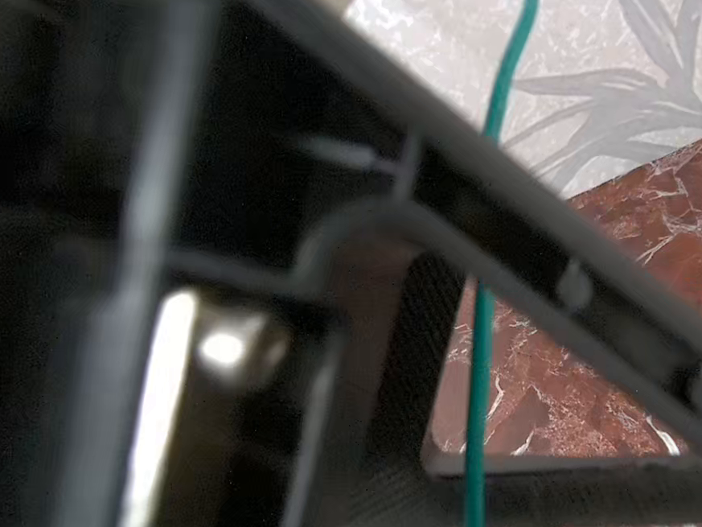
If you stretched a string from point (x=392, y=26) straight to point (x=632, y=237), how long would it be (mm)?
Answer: 287 mm.
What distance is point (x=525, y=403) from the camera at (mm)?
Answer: 403 mm.
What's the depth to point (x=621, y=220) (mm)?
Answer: 472 mm.
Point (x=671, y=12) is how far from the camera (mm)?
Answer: 484 mm.
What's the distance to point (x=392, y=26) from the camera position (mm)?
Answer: 527 mm.
